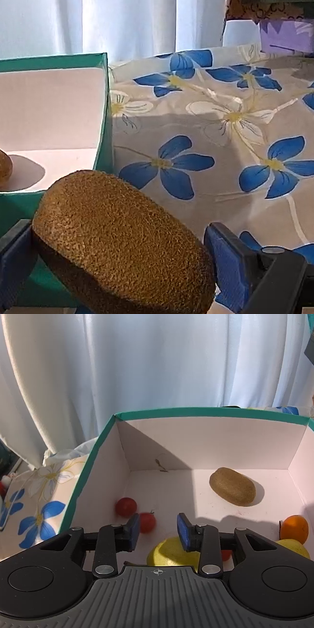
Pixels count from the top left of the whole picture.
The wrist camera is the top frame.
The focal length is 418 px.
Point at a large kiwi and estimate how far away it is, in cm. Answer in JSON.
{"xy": [123, 250], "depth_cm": 11.6}
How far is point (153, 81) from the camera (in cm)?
57.3
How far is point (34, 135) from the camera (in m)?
0.444
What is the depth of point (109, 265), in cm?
11.5
